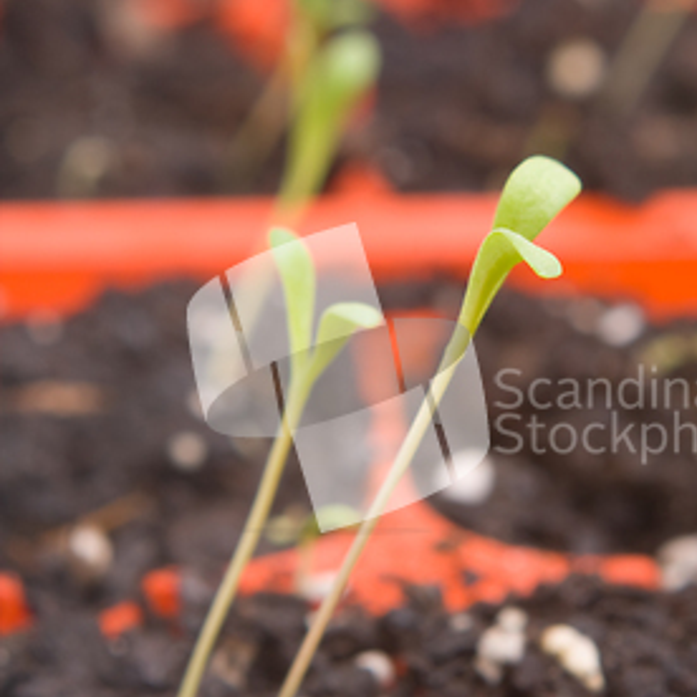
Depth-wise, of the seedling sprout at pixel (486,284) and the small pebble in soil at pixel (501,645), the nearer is the seedling sprout.
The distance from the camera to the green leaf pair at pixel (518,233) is 10 cm.
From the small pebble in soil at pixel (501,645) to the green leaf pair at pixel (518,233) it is 4 cm.
